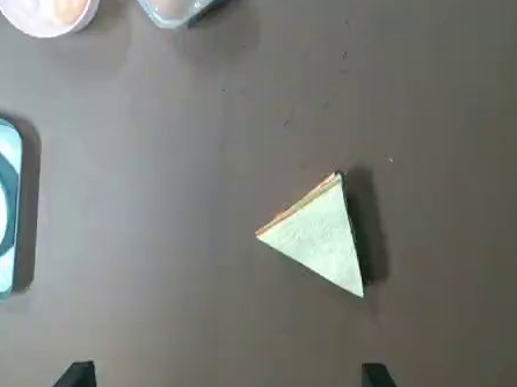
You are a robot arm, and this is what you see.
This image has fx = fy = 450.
### Which way is the white bread slice, left or right of the gripper jaws? Use a full sentence.
The white bread slice is positioned to the gripper's right.

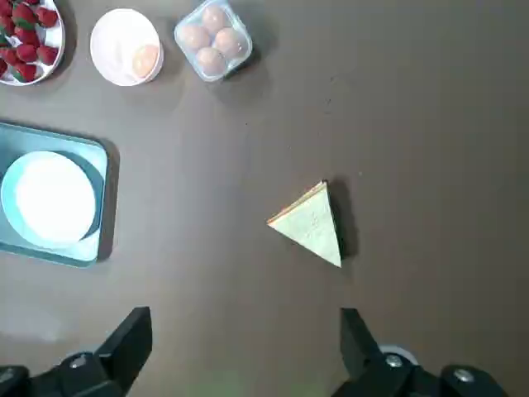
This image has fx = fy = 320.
### Which way is the white bread slice, left or right of the gripper jaws? Use a full sentence.
The white bread slice is positioned to the gripper's right.

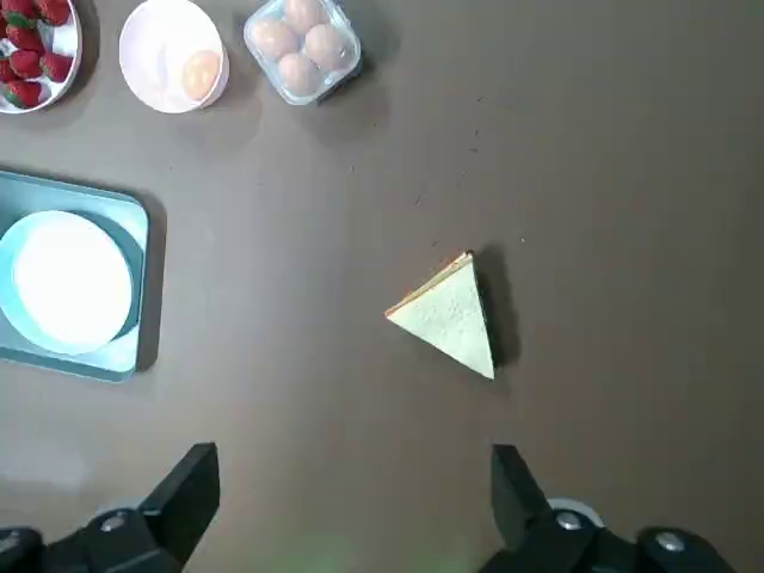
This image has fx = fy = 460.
### Which way is the white bread slice, left or right of the gripper jaws? Use a full sentence.
The white bread slice is positioned to the gripper's right.

